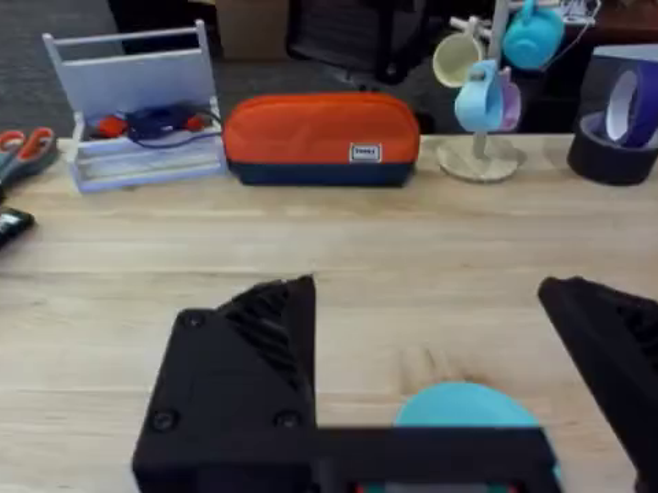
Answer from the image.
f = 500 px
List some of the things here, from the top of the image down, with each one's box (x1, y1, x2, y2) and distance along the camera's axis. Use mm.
1. small pastel mug: [502, 0, 565, 70], 511 mm
2. cardboard box: [215, 0, 288, 60], 2943 mm
3. black office chair: [287, 0, 440, 84], 1799 mm
4. mug tree stand: [436, 0, 559, 184], 633 mm
5. small pastel mug: [432, 18, 485, 88], 575 mm
6. small pastel mug: [454, 60, 504, 131], 535 mm
7. small pastel mug: [499, 68, 522, 131], 597 mm
8. orange pencil case: [223, 93, 419, 186], 578 mm
9. light blue plate: [395, 382, 539, 493], 384 mm

